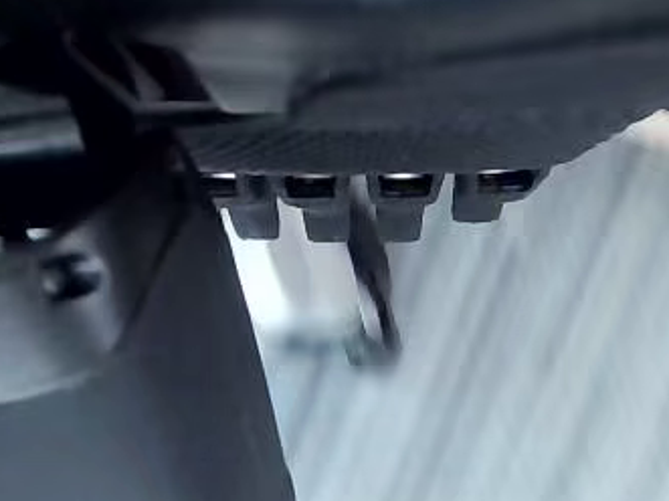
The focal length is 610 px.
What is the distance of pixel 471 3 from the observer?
0.044m

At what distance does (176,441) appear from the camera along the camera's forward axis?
0.053 meters

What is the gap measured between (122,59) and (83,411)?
2.8 centimetres

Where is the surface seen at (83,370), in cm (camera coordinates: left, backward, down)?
(2.0, -4.7, 0.9)

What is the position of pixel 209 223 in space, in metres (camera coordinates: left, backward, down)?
(0.012, -0.058, -0.002)

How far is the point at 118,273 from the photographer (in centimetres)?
4.8

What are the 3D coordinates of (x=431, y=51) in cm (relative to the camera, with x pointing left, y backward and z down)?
(-0.7, -4.9, -1.5)

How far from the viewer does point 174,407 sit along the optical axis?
53 mm

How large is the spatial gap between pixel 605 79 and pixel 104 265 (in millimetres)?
43

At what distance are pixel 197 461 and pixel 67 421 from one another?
1.3 centimetres

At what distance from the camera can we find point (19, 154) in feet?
0.152

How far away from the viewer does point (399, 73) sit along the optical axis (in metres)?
0.051

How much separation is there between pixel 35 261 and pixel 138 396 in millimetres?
14

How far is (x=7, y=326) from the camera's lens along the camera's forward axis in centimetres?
4.5

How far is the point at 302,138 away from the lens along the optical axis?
0.062 metres

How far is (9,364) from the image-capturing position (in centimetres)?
4.6
